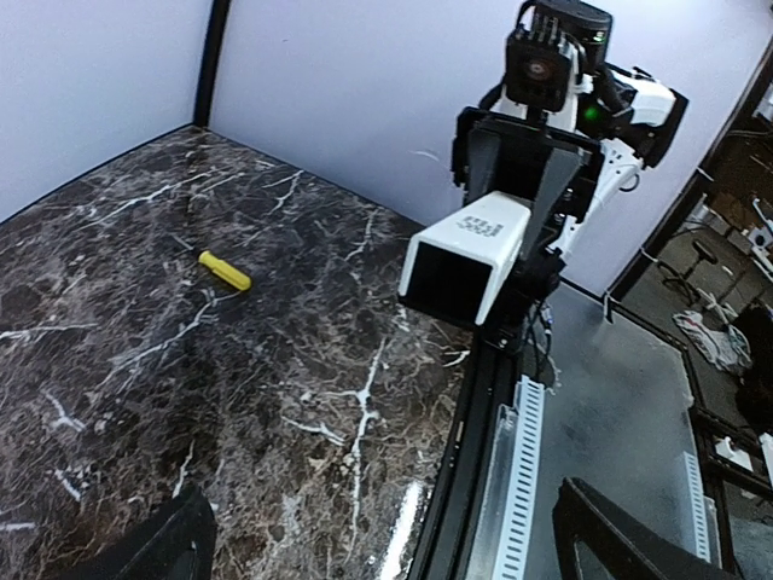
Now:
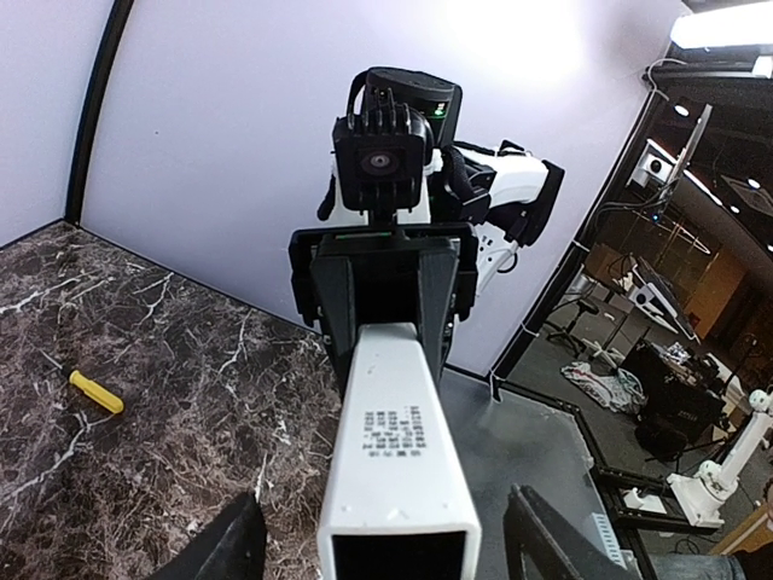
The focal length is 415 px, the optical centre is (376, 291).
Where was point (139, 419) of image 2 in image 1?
[265, 297]
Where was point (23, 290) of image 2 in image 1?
[154, 184]
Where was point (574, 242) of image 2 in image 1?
[698, 169]
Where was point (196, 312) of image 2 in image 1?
[324, 206]
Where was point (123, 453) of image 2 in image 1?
[247, 326]
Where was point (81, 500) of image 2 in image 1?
[201, 366]
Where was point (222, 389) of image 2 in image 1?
[347, 276]
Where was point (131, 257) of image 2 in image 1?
[260, 156]
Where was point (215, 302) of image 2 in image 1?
[343, 198]
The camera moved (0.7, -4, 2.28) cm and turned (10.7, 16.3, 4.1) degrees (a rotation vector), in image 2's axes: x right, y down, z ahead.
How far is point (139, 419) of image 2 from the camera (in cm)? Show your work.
Same point in image 1: (265, 297)
Lens distortion: too large to triangulate
Depth ≈ 43.3 cm
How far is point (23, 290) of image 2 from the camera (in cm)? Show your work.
Same point in image 1: (154, 184)
Lens distortion: too large to triangulate
Depth ≈ 48.8 cm
